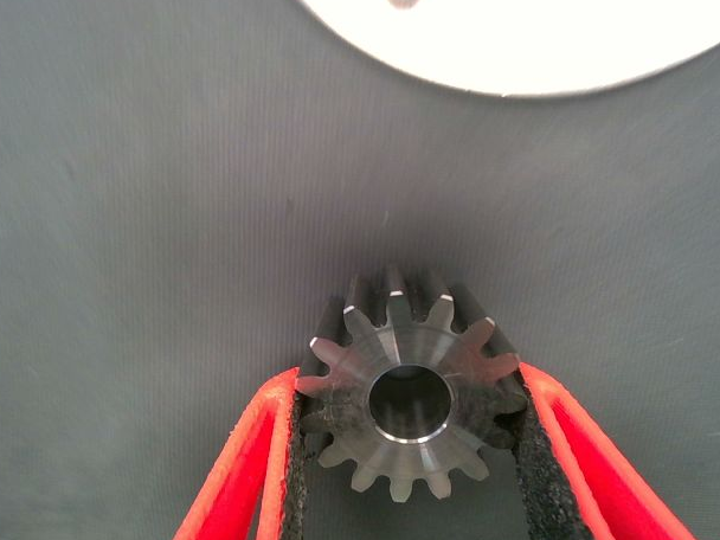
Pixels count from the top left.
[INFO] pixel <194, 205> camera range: 10.7cm.
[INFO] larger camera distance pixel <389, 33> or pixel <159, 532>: Pixel <159, 532>.
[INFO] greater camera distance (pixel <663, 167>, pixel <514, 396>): Pixel <663, 167>.
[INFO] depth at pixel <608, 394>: 11.1cm.
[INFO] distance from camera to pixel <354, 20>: 9.3cm.
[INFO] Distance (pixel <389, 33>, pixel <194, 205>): 5.7cm.
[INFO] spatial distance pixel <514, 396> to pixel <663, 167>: 6.4cm.
